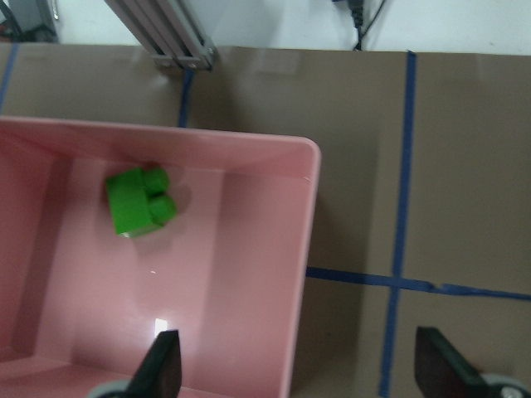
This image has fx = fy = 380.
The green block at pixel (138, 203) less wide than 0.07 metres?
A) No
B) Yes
B
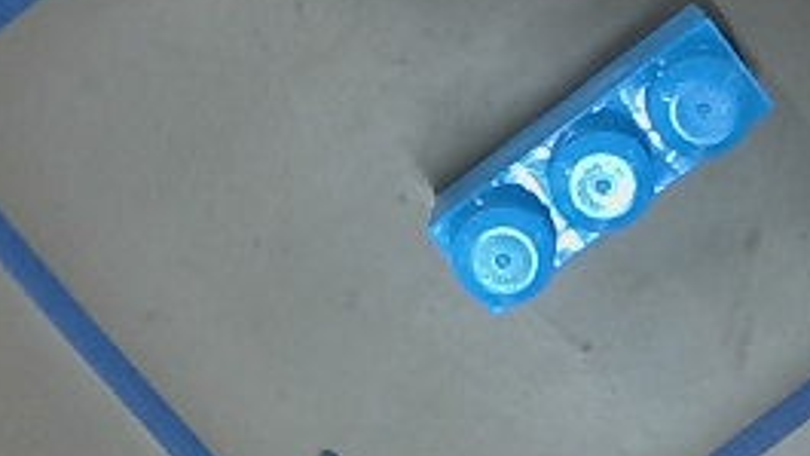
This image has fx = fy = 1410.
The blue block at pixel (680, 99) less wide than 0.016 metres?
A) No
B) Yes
A
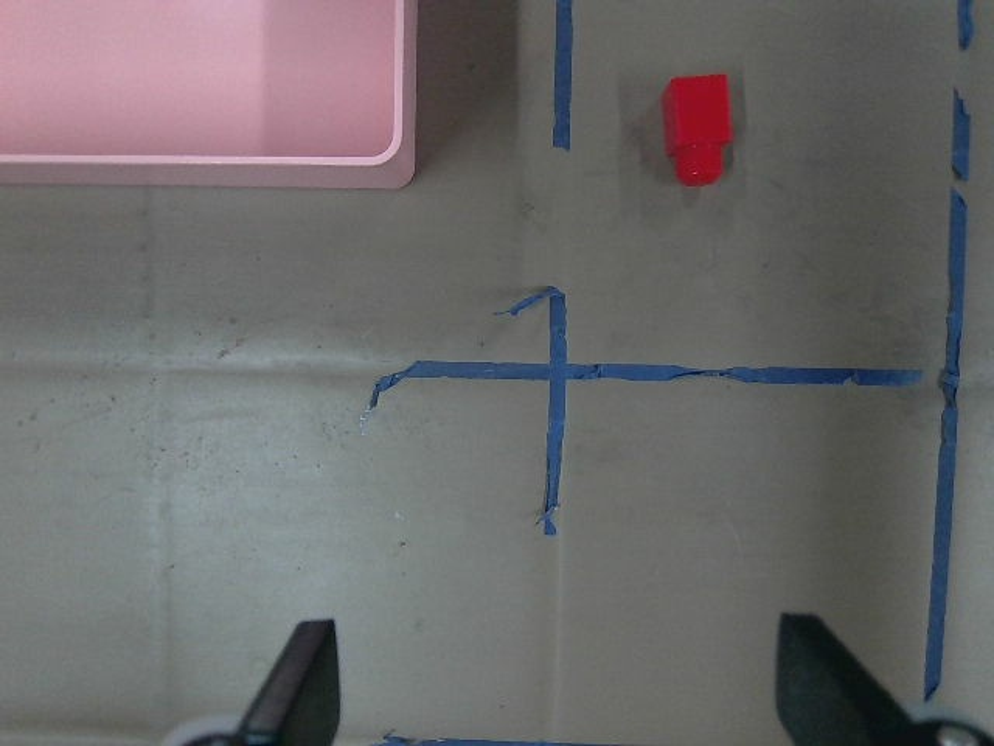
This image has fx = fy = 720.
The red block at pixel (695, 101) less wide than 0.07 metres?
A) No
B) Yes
B
